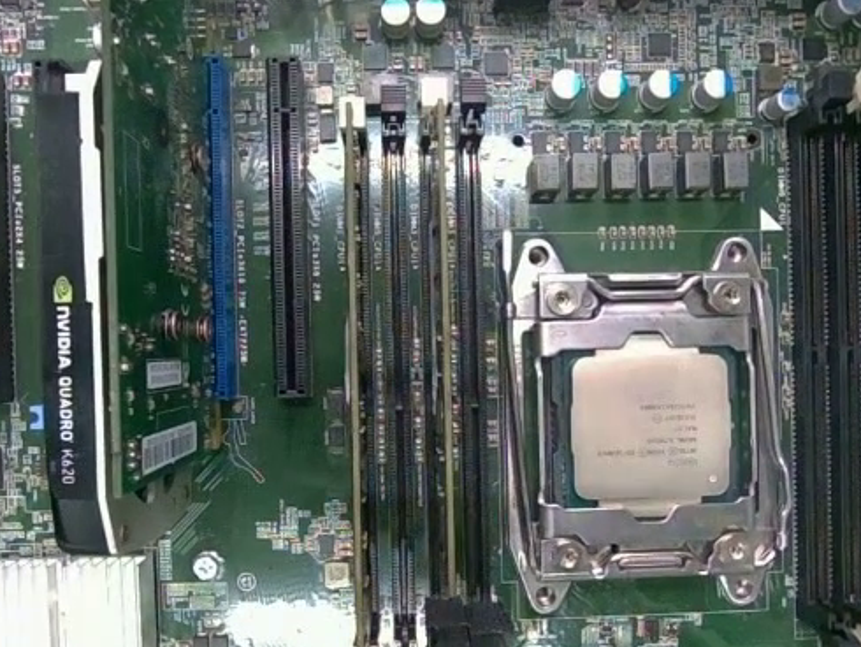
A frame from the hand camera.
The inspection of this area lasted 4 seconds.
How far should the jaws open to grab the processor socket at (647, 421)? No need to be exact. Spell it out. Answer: four centimetres
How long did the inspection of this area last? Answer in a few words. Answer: 4 seconds
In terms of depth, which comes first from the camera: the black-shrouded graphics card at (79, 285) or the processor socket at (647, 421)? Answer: the black-shrouded graphics card
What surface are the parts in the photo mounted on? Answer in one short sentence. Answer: They are mounted on a green computer motherboard.
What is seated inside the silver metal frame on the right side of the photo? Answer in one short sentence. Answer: A square processor is seated inside the metal frame.
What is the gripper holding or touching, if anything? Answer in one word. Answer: Nothing
